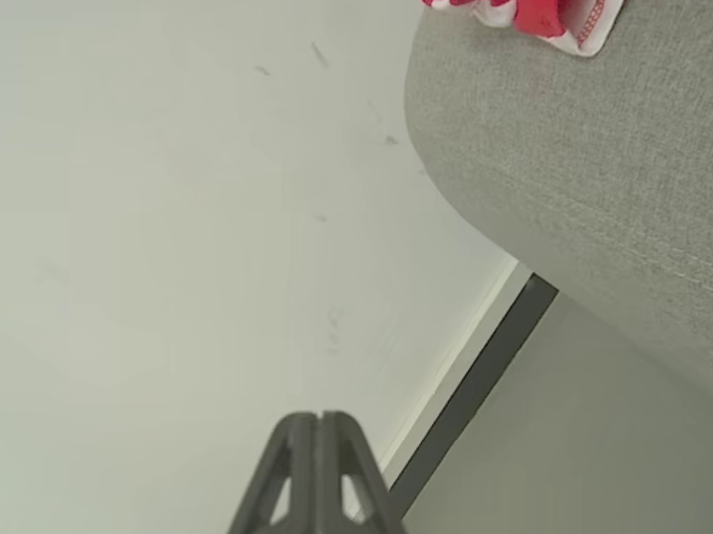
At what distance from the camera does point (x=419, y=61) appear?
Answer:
About 18.7 in from the camera.
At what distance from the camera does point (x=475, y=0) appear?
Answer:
About 13.4 in from the camera.
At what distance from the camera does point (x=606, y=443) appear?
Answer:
About 24.9 in from the camera.
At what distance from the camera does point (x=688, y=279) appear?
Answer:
About 9.6 in from the camera.
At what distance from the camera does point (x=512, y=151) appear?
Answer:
About 13.7 in from the camera.
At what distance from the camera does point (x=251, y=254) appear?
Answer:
About 26.8 in from the camera.
